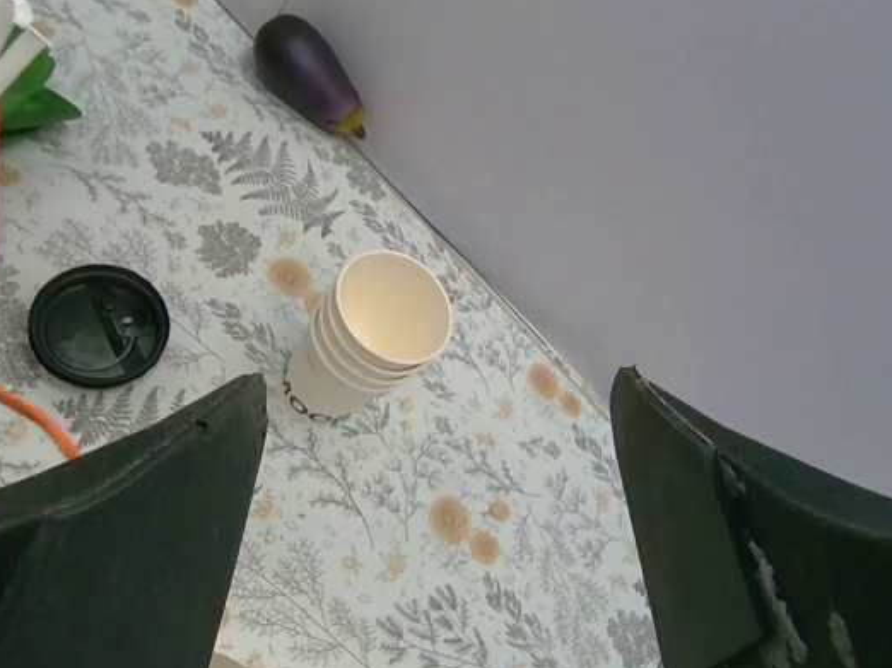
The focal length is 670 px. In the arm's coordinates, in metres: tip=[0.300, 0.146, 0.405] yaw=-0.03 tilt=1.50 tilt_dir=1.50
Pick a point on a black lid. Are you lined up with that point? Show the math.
Black lid: at (99, 322)
Going straight down, the gripper lands at: (140, 638)
Offset right in the picture: about -0.083 m
Offset up in the picture: about 0.203 m
Picture right, in the arm's axes = (cos(yaw), sin(yaw)) = (cos(-0.03), sin(-0.03)) = (1.000, -0.030)
Picture up, in the arm's axes = (-sin(yaw), cos(yaw)) = (0.030, 1.000)
Move = offset right * picture right + offset up * picture up = -0.083 * (1.000, -0.030) + 0.203 * (0.030, 1.000) = (-0.077, 0.205) m
Goal = tip + move = (0.300, 0.146) + (-0.077, 0.205) = (0.223, 0.351) m
Length of the move = sqrt((-0.077)^2 + 0.205^2) = 0.219 m
Lined up (within 0.02 m)? 0.219 >= 0.02, so no
